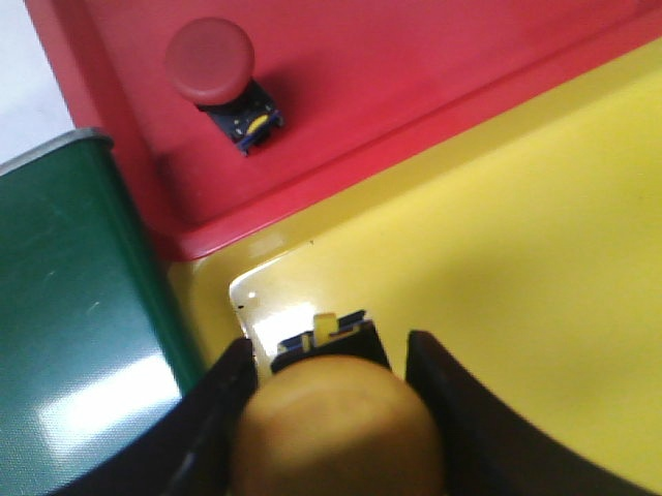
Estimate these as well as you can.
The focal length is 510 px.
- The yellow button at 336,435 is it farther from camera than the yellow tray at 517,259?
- No.
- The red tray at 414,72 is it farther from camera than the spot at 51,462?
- Yes.
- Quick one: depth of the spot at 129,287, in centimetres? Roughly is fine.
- 21 cm.
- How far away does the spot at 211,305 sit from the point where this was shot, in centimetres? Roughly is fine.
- 25 cm.
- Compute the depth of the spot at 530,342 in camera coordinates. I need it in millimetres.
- 268 mm.
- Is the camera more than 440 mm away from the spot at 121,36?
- No.
